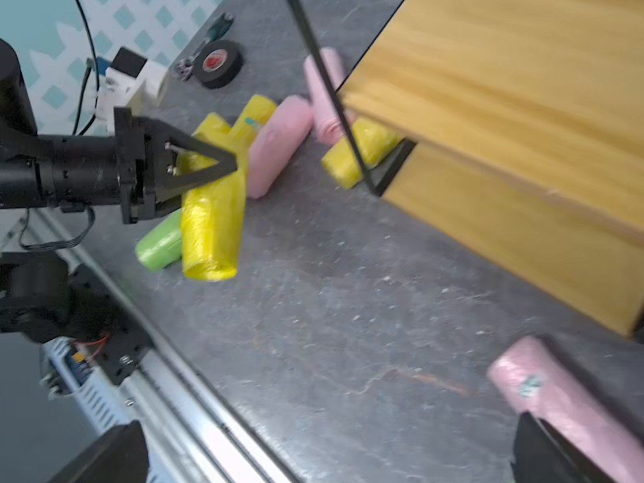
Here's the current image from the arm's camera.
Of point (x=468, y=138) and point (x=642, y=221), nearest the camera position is point (x=642, y=221).
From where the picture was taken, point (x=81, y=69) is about 67cm away.
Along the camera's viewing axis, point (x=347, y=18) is 62cm out.
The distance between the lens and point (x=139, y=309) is 55cm.
